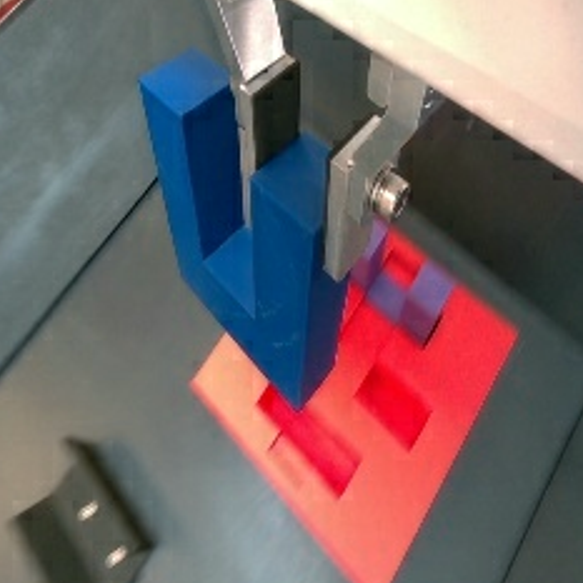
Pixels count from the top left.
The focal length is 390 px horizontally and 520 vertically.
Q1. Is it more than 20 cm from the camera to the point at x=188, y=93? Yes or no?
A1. No

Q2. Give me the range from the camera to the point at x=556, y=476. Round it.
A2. 38 cm

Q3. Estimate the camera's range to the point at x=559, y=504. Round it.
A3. 36 cm

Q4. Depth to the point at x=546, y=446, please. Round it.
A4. 39 cm

